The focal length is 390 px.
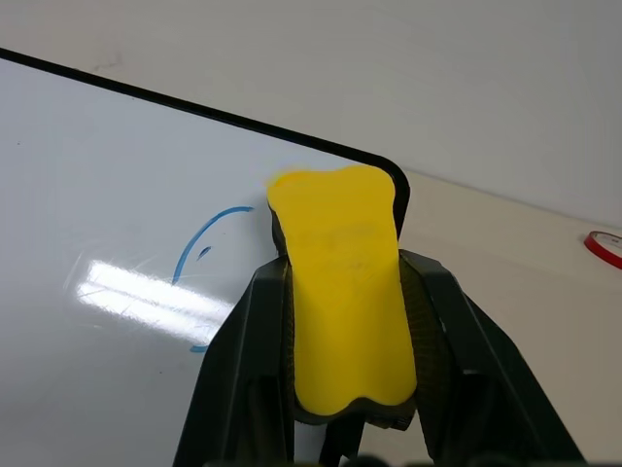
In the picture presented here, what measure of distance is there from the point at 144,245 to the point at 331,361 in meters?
0.067

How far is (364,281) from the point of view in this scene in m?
0.095

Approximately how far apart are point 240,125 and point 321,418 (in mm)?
97

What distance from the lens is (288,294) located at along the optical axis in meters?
0.084

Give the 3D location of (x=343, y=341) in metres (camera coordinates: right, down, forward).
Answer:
(0.009, 0.025, 0.089)

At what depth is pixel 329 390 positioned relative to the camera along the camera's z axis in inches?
3.33

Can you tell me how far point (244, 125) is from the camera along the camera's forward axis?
0.135 meters

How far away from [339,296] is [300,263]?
1.3cm

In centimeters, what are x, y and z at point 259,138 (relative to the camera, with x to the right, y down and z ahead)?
(-1.6, -3.3, 13.2)

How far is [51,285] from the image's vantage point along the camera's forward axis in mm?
109

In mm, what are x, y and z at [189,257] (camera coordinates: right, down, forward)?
(-35, 7, 116)

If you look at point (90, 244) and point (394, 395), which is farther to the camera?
point (90, 244)

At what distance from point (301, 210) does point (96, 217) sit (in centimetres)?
6.5

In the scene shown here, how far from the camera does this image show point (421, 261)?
9.4 cm

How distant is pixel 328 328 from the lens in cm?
9.0

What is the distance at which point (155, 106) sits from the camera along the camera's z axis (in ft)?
0.438

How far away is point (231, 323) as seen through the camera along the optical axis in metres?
0.072

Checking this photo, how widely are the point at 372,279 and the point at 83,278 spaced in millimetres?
83

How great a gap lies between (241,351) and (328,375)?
1.18 inches

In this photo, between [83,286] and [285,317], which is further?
[83,286]
